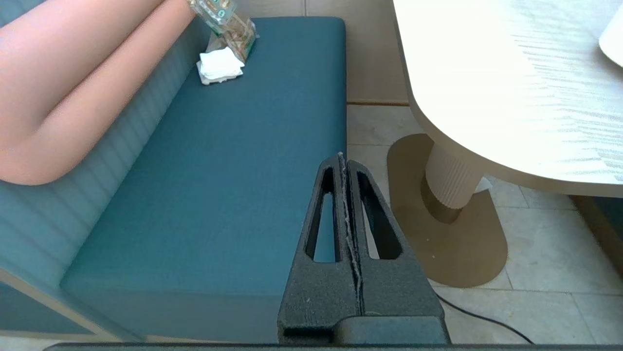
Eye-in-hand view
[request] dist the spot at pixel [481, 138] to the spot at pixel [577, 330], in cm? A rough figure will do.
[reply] 93 cm
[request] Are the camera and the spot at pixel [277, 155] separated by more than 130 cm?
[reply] no
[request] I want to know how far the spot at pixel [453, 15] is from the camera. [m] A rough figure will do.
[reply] 0.59 m
